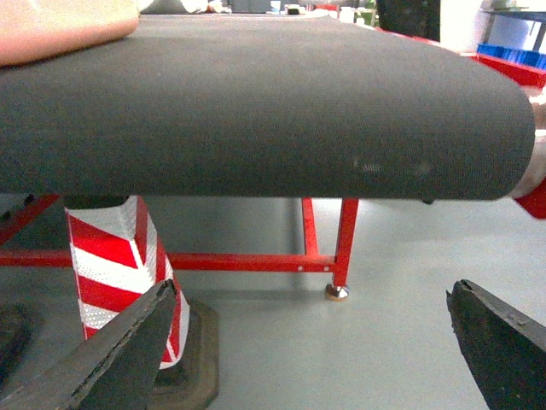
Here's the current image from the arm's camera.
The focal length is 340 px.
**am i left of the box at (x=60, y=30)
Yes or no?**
no

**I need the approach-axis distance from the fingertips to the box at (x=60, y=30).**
around 25.1 centimetres

